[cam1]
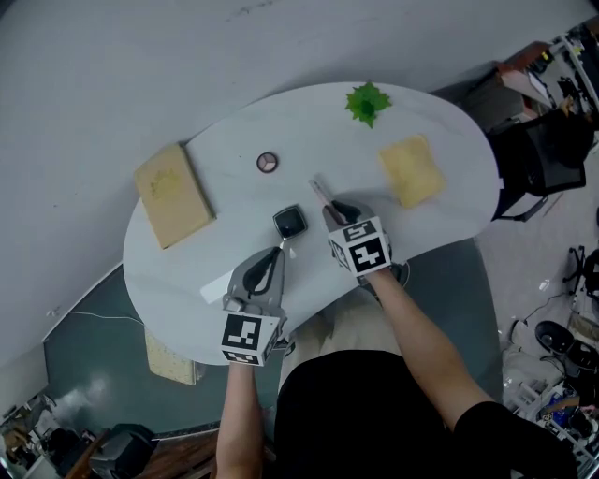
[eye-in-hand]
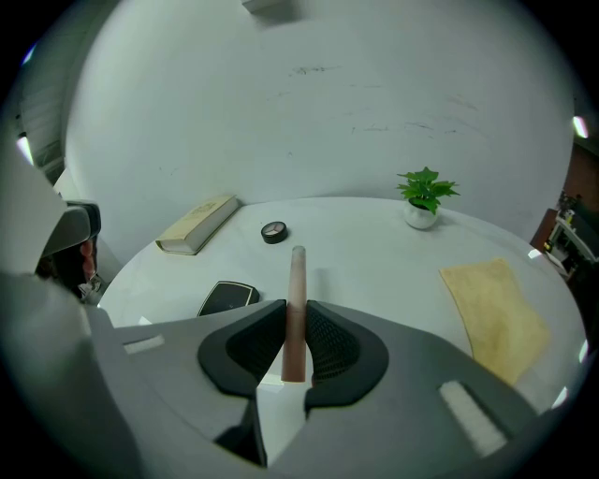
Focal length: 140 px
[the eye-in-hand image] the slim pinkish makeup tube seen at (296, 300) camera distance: 112 mm
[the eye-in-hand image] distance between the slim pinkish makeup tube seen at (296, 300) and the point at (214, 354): 78 mm
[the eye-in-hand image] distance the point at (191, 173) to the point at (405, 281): 609 mm
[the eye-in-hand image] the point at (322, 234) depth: 254 mm
